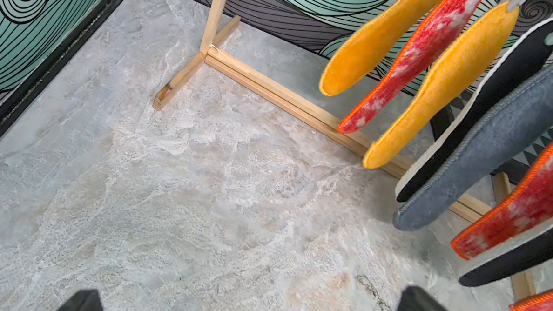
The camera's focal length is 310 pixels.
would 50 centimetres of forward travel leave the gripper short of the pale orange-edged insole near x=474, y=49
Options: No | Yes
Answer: No
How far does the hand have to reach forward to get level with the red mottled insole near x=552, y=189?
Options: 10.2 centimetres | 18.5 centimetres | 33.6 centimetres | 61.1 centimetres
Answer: 18.5 centimetres
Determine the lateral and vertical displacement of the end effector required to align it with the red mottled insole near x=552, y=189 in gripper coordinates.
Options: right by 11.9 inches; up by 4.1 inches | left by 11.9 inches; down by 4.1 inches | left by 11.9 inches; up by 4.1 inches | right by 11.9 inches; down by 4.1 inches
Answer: right by 11.9 inches; down by 4.1 inches
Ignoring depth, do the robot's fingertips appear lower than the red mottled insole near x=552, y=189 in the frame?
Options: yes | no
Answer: yes
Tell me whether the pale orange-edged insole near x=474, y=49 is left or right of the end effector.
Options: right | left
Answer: right
